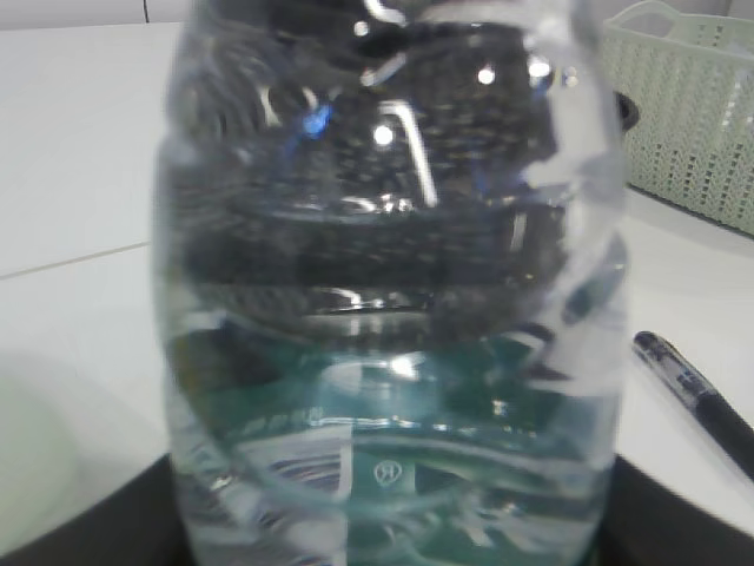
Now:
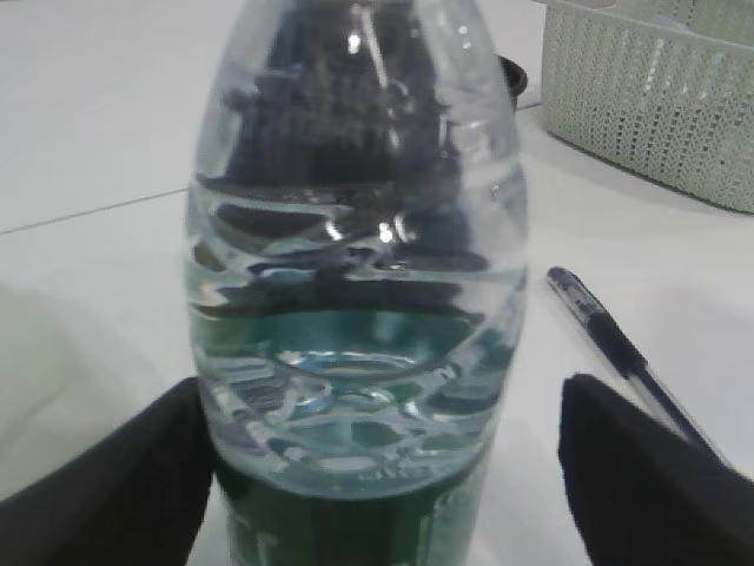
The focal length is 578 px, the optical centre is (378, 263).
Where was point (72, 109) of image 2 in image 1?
[80, 144]
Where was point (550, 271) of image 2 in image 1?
[638, 337]
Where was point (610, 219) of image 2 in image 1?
[690, 272]
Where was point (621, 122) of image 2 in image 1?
[691, 161]
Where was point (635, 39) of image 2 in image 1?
[711, 70]
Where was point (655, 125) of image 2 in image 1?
[734, 165]
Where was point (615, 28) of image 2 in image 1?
[686, 58]
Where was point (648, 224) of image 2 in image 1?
[734, 278]
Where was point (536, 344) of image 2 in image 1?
[637, 434]
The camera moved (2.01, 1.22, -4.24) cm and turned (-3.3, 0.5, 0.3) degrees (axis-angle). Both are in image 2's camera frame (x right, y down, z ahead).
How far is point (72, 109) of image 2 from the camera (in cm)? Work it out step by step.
Match in image 1: (80, 144)
Lens distortion: small
Without the rotation = (80, 144) rotated by (3.3, -0.5, -0.3) degrees = (69, 110)
Shift in x = 69 - 72 = -3 px, too small to triangulate
Estimated depth: about 43.2 cm
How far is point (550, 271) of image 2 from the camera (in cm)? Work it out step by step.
Match in image 1: (638, 337)
Lens distortion: small
Without the rotation = (638, 337) rotated by (3.3, -0.5, -0.3) degrees = (631, 302)
Shift in x = 631 - 550 = 81 px
Pixels from centre = 631 - 378 = 253 px
Depth = (focal length * move right - pixels from centre * move ahead) / shift = (578 * 2.01 - 253 * (-4.24)) / 81 = (1161.78 - (-1072.72)) / 81 = 2234.5 / 81 = 27.6 cm
